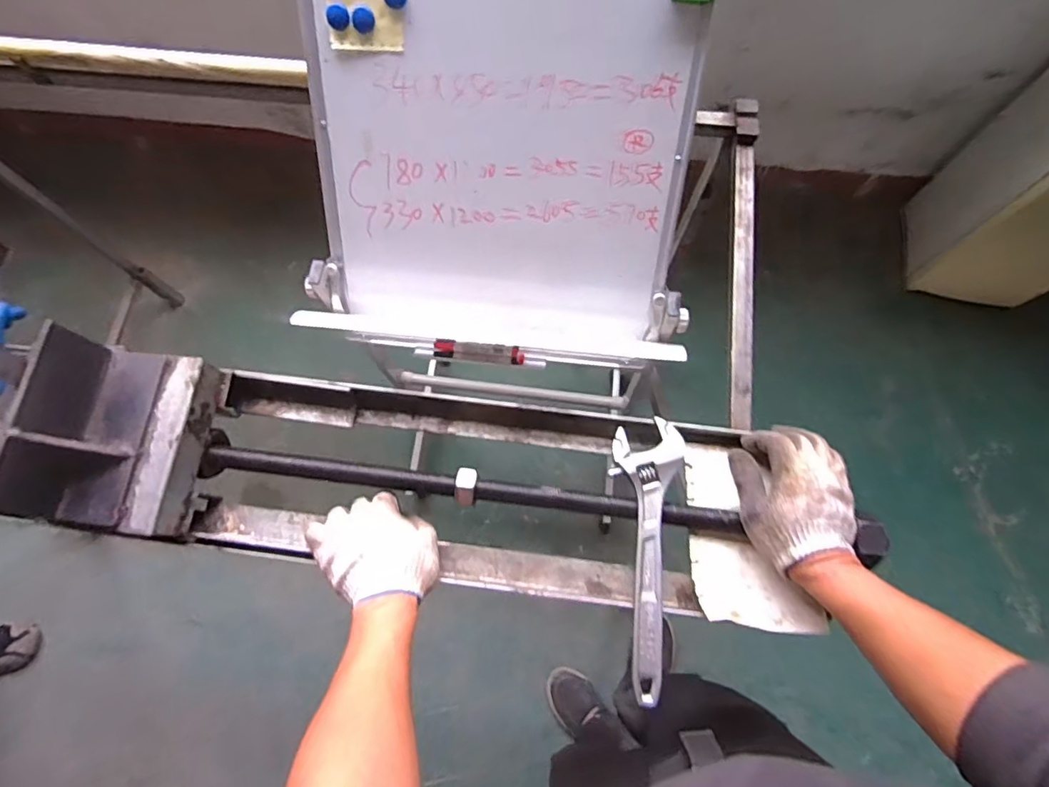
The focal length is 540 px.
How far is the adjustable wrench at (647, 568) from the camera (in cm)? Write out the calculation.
Opposite edges: (668, 421), (638, 704)
True span across the view ≈ 30.6 cm
Apparent span = √((668 - 638)² + (704 - 421)²) = 285 px
Distance from the camera = focal length · true span / apparent span = 540 · 30.6 / 285 = 58.0 cm
